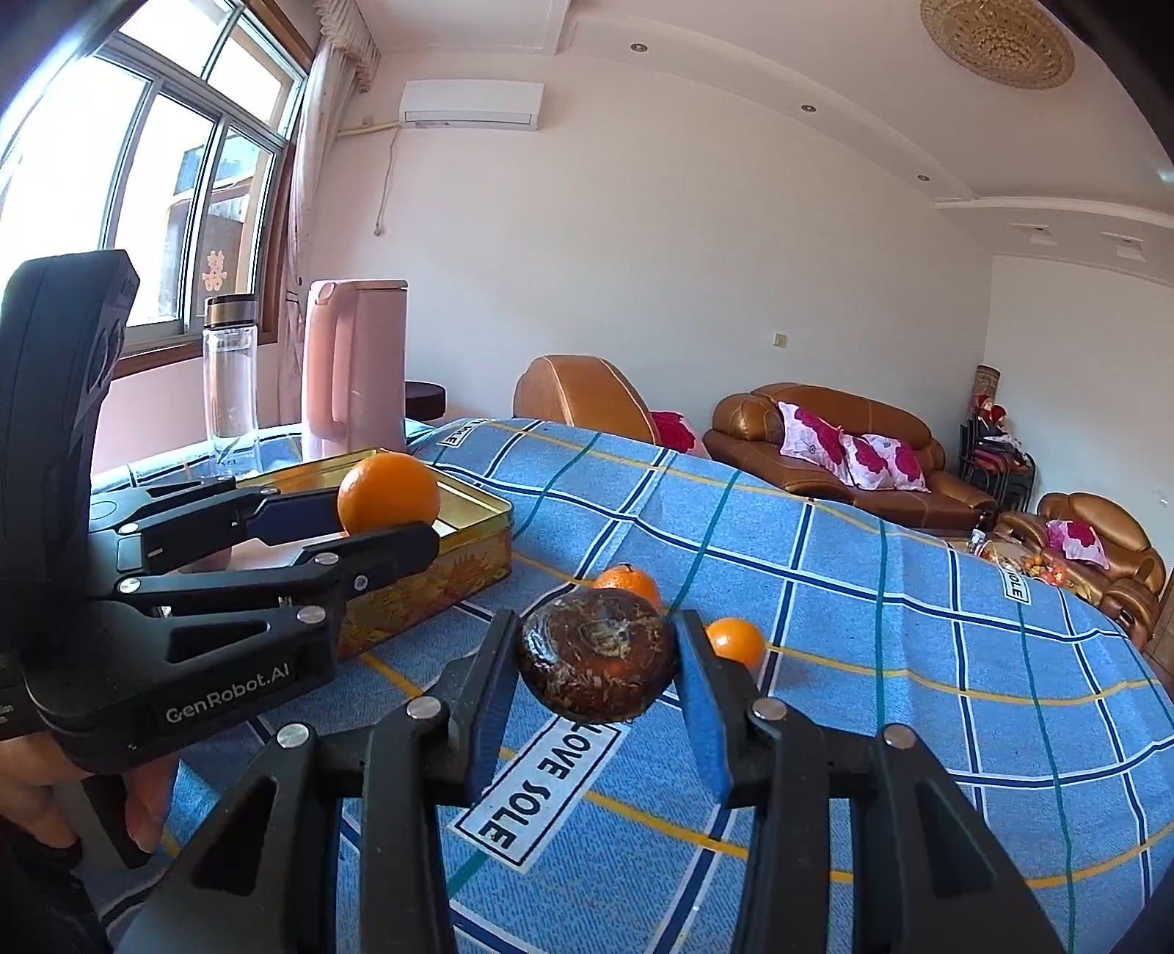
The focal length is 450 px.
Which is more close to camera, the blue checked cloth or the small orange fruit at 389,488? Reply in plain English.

The small orange fruit is in front.

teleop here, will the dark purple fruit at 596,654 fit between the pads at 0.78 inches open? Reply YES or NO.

NO.

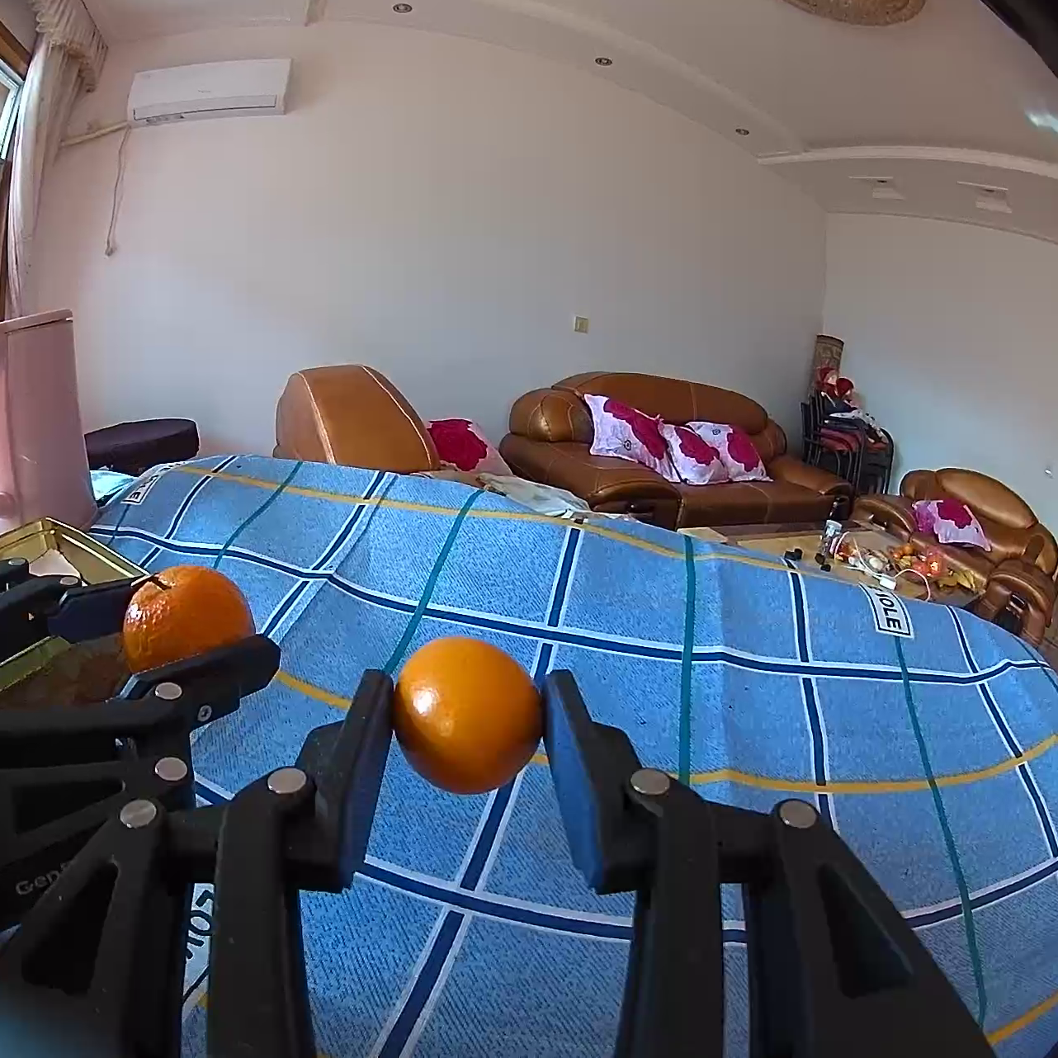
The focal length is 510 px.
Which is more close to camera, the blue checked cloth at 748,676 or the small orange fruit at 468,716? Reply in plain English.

The small orange fruit is in front.

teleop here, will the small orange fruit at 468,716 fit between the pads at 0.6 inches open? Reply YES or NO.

NO.

